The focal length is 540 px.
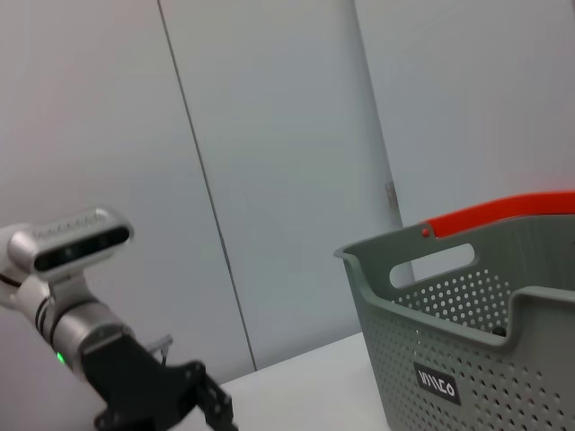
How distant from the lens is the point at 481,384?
1.204ft

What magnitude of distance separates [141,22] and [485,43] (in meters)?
0.478

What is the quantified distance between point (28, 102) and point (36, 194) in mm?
127

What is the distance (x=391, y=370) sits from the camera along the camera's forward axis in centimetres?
49.8

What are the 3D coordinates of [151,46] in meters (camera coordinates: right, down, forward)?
(-0.208, -0.251, 0.804)

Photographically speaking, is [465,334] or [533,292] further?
[465,334]

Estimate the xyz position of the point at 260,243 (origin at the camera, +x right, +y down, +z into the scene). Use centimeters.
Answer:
(-5.1, 4.3, 86.9)

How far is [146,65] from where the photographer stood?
803 mm

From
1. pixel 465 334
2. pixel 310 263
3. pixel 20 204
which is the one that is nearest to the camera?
pixel 465 334

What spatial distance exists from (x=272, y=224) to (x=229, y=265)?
9.5cm

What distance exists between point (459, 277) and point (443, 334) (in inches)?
10.02

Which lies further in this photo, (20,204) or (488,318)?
(20,204)

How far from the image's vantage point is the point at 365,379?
27.61 inches

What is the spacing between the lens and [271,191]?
2.856 feet

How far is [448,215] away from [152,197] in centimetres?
43.4

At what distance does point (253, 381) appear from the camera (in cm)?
79.0

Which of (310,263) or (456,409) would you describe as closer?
(456,409)

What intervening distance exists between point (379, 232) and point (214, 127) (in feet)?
1.075

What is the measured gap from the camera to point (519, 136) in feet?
2.131

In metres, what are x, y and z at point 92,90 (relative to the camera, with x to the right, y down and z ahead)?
(-0.287, -0.181, 0.782)

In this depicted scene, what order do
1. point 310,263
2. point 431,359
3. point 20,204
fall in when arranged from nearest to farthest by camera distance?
point 431,359 < point 20,204 < point 310,263

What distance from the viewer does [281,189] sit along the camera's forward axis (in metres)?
0.875

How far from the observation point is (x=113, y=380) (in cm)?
42.9
